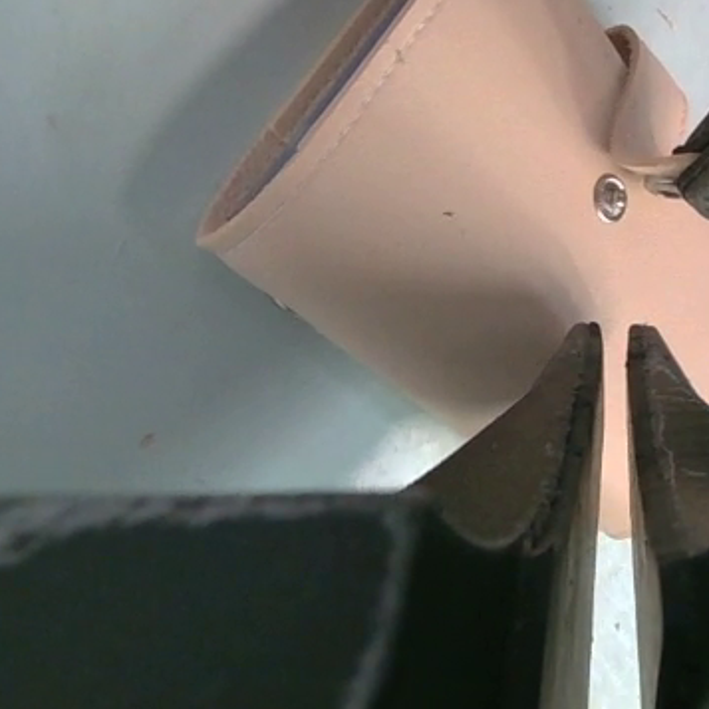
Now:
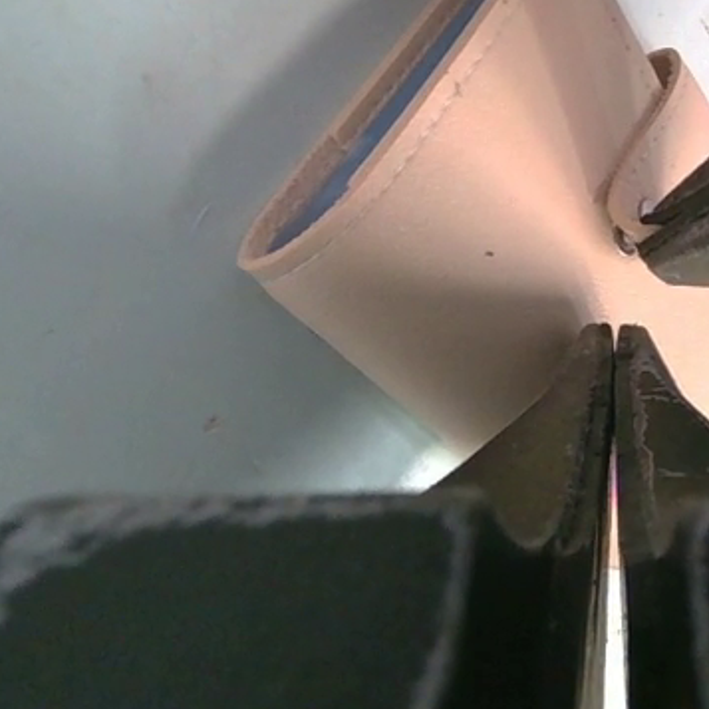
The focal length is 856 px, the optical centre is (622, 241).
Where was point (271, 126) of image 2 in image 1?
[187, 153]
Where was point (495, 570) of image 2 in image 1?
on the gripper
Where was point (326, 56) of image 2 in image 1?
[240, 82]
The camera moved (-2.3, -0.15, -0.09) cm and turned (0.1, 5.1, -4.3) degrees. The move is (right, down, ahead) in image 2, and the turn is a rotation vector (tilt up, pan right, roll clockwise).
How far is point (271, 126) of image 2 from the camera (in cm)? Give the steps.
In image 1: (187, 153)
Lens distortion: small
Corrected for the turn = (187, 153) rotated by (-0.1, -5.1, 4.3) degrees = (95, 113)
Shift in x = 95 − 271 = -176 px
Pixels from centre = 95 − 622 = -527 px
Depth = (focal length × move right − pixels from centre × move ahead) / shift = (856 × (-2.3) − (-527) × (-0.09)) / (-176) = (-1968.8 − 47.43) / (-176) = -2016.23 / (-176) = 11.5 cm
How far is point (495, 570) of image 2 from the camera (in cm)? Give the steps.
In image 1: it moves with the camera, so can't triangulate
Depth by eye ≈ 3.9 cm
